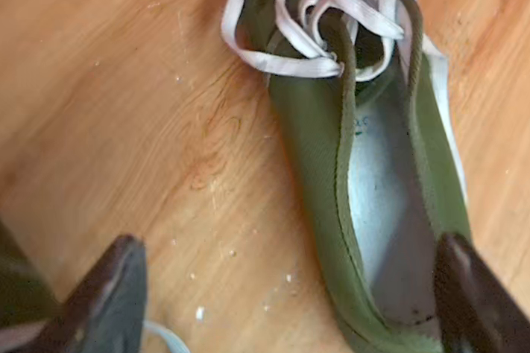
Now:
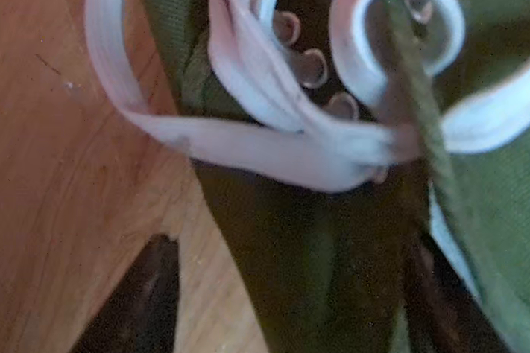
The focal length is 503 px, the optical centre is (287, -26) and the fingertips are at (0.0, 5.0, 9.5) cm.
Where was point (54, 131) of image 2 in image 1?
[164, 99]
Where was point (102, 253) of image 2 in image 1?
[180, 167]
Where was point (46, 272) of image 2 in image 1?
[143, 175]
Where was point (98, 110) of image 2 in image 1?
[191, 93]
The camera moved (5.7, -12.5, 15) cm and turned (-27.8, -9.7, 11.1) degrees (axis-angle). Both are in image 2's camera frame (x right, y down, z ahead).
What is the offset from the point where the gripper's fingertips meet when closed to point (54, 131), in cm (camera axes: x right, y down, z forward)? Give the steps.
Same point in image 1: (164, 99)
Lens distortion: small
Corrected for the turn = (164, 99) rotated by (27.8, 9.7, -11.1) degrees = (255, -136)
Parallax in y = -136 - 131 = -267 px
Pixels from centre = -136 - (-26) = -110 px
Depth = (focal length × move down - pixels from centre × move ahead) / parallax = (503 × (-12.5) - (-110) × 15) / (-267) = (-6287.5 - (-1650)) / (-267) = -4637.5 / (-267) = 17.4 cm
Right of the camera ≈ -8.1 cm
Down from the camera ≈ 5.1 cm
Offset = (right, down, depth) - fingertips = (-8.1, 5.1, 17.4) - (0.0, 5.0, 9.5) = (-8.1, 0.1, 7.9) cm
Between the fingers? no
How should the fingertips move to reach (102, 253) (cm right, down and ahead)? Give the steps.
Same point in image 1: (180, 167)
Lens distortion: small
Corrected for the turn = (180, 167) rotated by (27.8, 9.7, -11.1) degrees = (285, -79)
Parallax in y = -79 - 253 = -332 px
Pixels from centre = -79 - (-26) = -53 px
Depth = (focal length × move down - pixels from centre × move ahead) / parallax = (503 × (-12.5) - (-53) × 15) / (-332) = (-6287.5 - (-795)) / (-332) = -5492.5 / (-332) = 16.5 cm
Right of the camera ≈ -6.1 cm
Down from the camera ≈ 8.6 cm
Offset = (right, down, depth) - fingertips = (-6.1, 8.6, 16.5) - (0.0, 5.0, 9.5) = (-6.1, 3.6, 7.0) cm
Between the fingers? no
